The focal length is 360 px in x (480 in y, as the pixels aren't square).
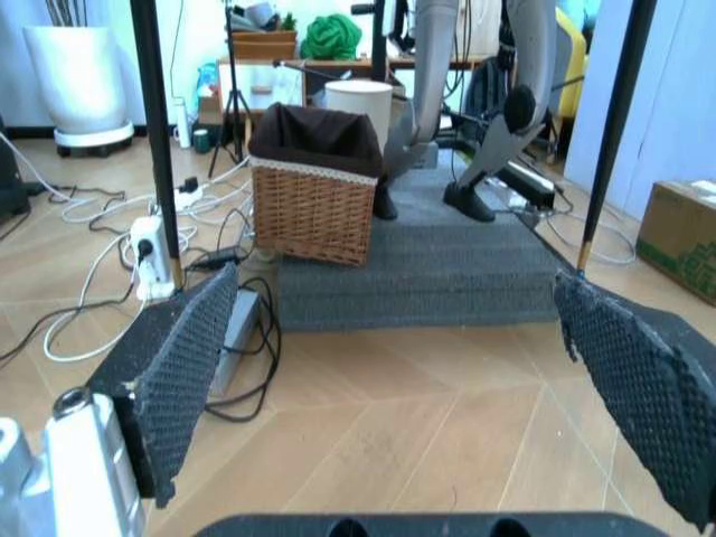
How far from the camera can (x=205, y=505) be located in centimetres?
59.7

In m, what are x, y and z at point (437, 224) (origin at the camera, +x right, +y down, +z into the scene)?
(0.260, -0.099, 1.150)

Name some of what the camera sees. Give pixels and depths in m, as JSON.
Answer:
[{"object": "dark grey mat", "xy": [425, 263], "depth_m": 0.968}]

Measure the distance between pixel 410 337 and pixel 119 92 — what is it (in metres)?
2.078

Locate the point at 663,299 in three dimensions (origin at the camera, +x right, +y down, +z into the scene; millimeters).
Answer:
(935, 79, 1086)

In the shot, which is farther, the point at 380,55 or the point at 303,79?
the point at 303,79

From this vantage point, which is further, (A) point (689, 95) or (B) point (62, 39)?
(B) point (62, 39)

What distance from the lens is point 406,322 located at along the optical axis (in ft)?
3.127

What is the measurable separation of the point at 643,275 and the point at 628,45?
1.885ft

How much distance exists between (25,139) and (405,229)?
8.504ft

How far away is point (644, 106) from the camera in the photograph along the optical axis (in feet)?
4.896

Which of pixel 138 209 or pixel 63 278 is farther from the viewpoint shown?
pixel 138 209

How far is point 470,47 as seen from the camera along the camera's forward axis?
7.566 feet

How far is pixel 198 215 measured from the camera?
1476mm

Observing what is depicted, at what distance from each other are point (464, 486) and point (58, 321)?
1044mm

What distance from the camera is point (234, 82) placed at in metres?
1.806

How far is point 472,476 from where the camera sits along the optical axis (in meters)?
0.647

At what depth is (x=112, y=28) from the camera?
2.168 metres
